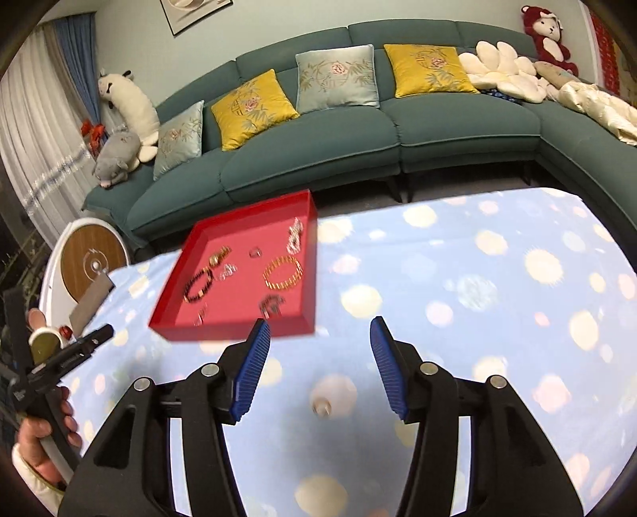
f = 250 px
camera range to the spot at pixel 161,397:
2.4 in.
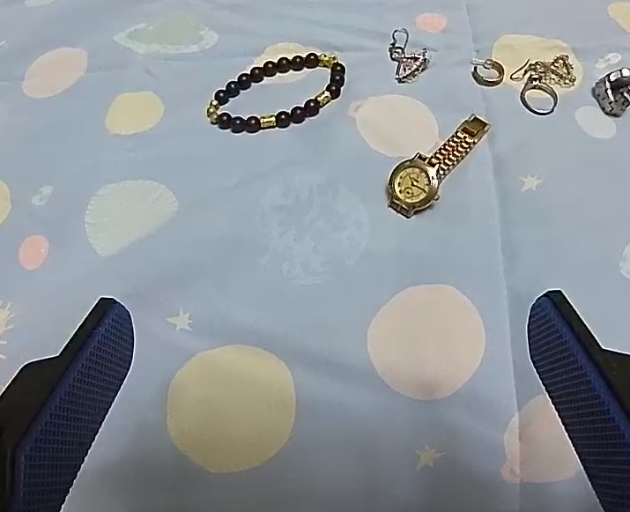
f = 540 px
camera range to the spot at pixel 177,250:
9.6 in.
